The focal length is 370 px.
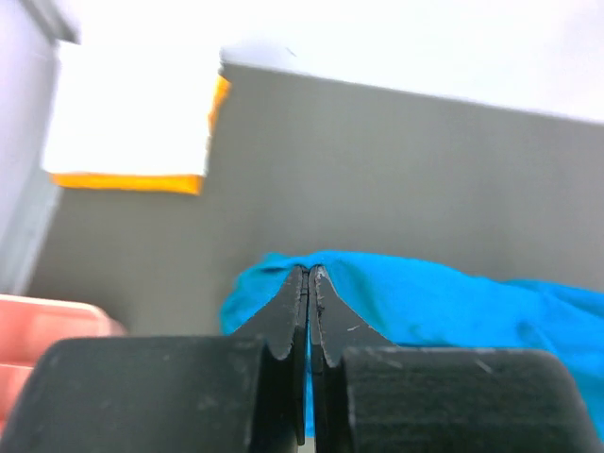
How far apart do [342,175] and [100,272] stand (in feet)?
1.13

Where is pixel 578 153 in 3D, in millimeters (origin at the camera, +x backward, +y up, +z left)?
(-587, 119, -439)

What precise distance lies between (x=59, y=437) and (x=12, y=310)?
0.45m

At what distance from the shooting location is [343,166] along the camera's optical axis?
0.54 metres

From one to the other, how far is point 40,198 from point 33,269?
0.10m

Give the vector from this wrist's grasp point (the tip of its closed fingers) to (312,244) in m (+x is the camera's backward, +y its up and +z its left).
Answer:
(-0.344, -0.005, -0.007)

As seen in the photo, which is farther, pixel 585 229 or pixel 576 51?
pixel 585 229

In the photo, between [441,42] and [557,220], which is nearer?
[441,42]

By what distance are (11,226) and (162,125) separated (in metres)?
0.23

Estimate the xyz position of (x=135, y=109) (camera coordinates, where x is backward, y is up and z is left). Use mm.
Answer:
(-470, 152, 220)

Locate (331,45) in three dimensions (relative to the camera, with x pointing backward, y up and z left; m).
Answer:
(-0.528, 0.261, -0.036)

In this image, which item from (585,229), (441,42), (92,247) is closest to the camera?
(92,247)

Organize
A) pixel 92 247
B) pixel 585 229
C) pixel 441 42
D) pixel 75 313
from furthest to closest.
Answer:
pixel 585 229 > pixel 441 42 > pixel 92 247 > pixel 75 313

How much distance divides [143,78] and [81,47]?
95mm

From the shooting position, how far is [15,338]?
39.2 cm

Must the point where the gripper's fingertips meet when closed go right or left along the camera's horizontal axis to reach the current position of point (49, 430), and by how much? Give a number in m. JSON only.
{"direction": "left", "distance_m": 0.022}

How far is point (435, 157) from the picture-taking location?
558 mm

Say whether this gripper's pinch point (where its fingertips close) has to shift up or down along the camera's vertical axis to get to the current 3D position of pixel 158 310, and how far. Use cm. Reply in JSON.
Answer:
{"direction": "down", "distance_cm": 8.2}

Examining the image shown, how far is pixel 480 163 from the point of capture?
1.844 ft

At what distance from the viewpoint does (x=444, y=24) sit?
47.4 centimetres

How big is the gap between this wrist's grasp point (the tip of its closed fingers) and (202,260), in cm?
35.1

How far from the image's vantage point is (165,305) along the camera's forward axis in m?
0.45

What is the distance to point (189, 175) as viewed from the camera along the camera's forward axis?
0.47m

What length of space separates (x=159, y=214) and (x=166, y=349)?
489mm

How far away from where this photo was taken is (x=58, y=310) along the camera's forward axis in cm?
39.0

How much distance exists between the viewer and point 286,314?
92 mm
